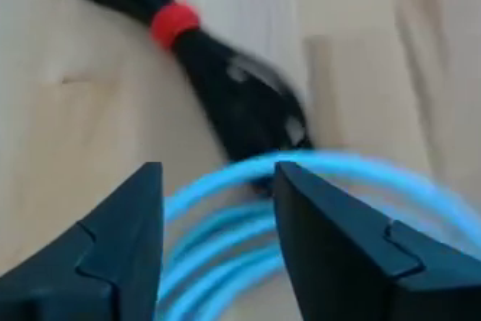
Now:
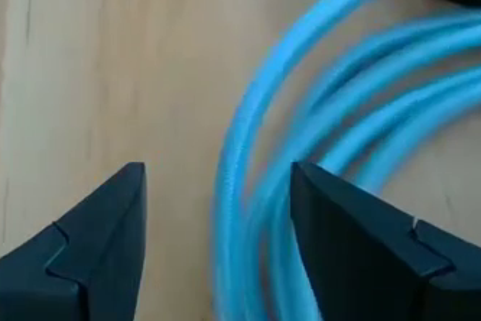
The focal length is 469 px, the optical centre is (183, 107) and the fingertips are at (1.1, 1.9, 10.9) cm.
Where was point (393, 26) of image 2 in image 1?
[225, 207]
